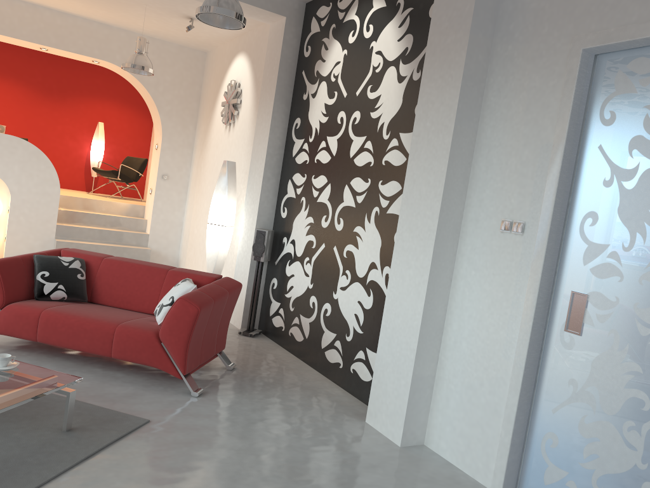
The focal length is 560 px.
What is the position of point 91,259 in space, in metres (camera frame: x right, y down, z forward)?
(-1.98, 0.13, 4.77)

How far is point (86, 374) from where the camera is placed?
4035mm

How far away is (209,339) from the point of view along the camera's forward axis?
14.1 feet

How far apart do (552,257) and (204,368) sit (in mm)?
2835

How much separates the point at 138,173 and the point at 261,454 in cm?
800

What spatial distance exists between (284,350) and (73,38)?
5456 mm

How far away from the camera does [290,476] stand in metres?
3.01

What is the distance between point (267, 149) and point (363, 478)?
3.68m

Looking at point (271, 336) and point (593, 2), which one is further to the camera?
point (271, 336)

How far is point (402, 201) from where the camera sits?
151 inches

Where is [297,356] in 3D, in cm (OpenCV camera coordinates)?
(-26, 106, 530)

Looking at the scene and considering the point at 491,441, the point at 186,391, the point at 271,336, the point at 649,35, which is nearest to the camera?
the point at 649,35

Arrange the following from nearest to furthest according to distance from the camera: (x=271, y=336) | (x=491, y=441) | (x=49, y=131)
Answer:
(x=491, y=441), (x=271, y=336), (x=49, y=131)

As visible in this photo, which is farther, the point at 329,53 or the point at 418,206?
the point at 329,53

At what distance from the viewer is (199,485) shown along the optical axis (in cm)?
278

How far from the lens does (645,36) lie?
2.66m

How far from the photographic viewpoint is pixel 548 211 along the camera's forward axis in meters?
3.04

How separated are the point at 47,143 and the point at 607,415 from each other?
34.3 ft

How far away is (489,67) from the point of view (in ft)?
11.6

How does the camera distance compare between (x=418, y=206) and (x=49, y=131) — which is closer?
(x=418, y=206)

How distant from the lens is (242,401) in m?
3.97

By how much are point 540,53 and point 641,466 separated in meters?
2.21

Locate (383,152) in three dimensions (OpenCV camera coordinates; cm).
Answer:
(46, -72, 444)
